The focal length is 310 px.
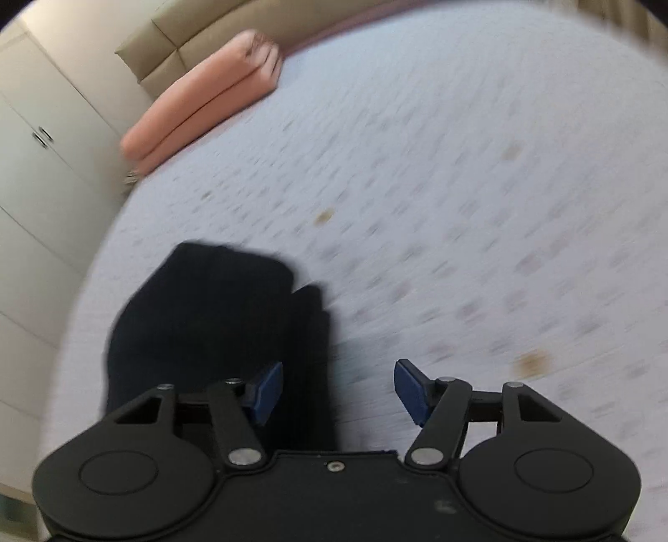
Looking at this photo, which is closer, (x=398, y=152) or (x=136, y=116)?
(x=398, y=152)

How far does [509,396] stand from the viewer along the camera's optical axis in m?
0.08

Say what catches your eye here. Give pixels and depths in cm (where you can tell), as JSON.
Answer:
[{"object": "folded salmon-pink blanket", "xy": [200, 104]}, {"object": "padded beige headboard", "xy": [200, 45], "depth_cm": 103.4}, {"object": "wide bed", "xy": [480, 175], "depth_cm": 30.8}]

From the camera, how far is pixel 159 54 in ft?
3.33

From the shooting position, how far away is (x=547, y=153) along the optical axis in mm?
282

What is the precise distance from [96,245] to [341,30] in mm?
1605

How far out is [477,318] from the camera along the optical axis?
0.23 m

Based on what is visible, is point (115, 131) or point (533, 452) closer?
point (533, 452)

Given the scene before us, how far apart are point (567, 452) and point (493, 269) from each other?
0.22 m

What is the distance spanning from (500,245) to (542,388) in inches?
5.28

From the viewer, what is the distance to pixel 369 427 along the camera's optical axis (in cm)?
22.2

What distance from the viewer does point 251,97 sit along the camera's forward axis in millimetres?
837

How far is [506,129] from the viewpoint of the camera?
33.1 centimetres

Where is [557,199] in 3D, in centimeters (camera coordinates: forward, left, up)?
(24.9, -22.2, 9.1)

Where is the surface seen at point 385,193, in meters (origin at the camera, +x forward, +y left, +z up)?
(0.355, -0.055, 0.114)

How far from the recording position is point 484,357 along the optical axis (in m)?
0.21

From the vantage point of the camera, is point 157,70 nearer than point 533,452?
No

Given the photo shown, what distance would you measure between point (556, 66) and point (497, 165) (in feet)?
1.26
